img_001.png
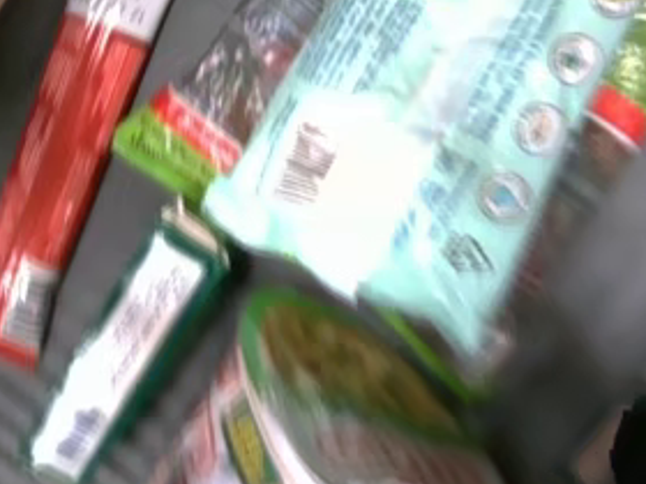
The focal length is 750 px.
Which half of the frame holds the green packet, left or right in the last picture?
left
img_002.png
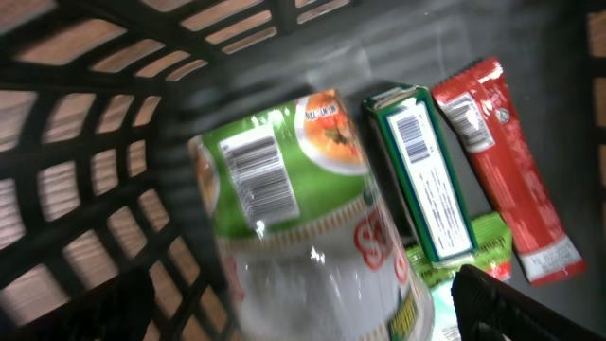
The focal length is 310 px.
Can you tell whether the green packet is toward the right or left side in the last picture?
right
